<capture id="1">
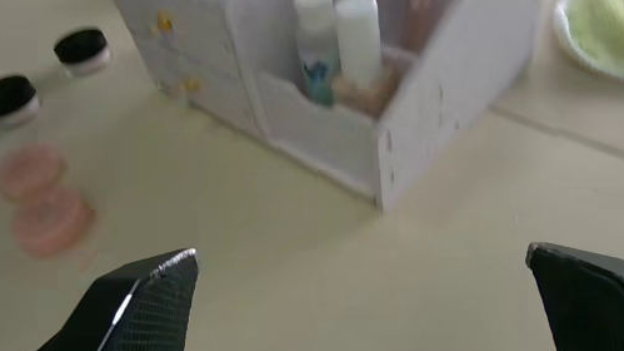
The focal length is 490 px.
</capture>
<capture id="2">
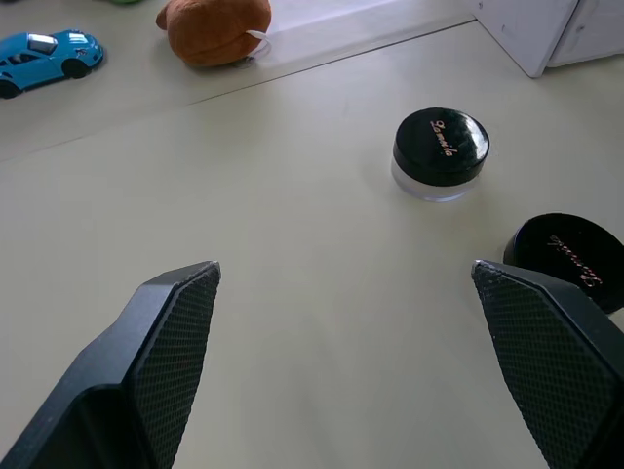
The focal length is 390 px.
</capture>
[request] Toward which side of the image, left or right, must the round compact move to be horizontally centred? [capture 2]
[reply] left
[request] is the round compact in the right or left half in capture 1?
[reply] left
